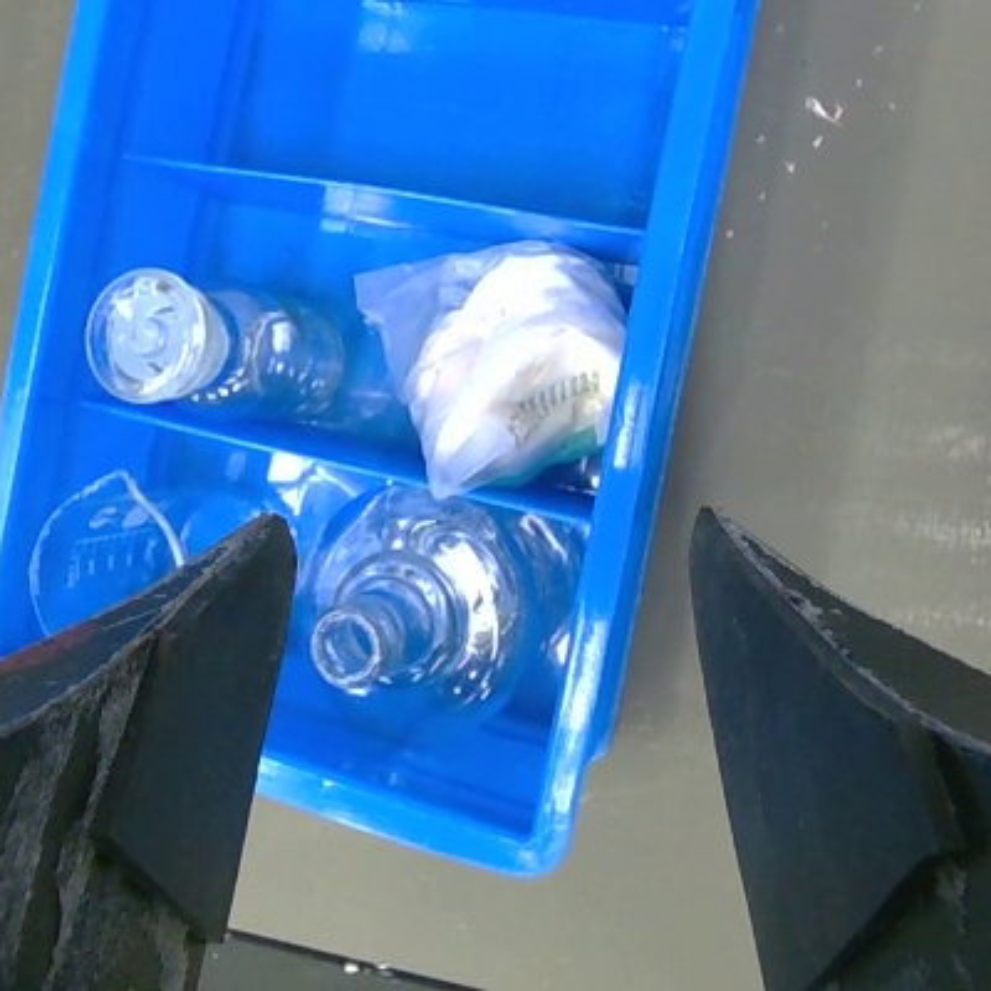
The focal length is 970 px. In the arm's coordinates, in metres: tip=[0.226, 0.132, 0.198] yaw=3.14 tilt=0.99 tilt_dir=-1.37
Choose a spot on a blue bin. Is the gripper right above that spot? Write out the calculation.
Blue bin: pixel (442, 75)
Where the gripper would land: (614, 517)
Gap right in the picture ≈ -0.075 m
Gap up in the picture ≈ 0.157 m
Picture right, in the arm's axes = (cos(yaw), sin(yaw)) = (cos(3.14), sin(3.14)) = (-1.000, 0.002)
Picture up, in the arm's axes = (-sin(yaw), cos(yaw)) = (-0.002, -1.000)
Move = gap right × picture right + gap up × picture up = -0.075 × (-1.000, 0.002) + 0.157 × (-0.002, -1.000) = (0.075, -0.157) m
Target = tip + move = (0.226, 0.132) + (0.075, -0.157) = (0.301, -0.025) m
Distance to move = √(0.075² + (-0.157)²) = 0.174 m
Lined up (within 0.02 m)? 0.174 ≥ 0.02, so no
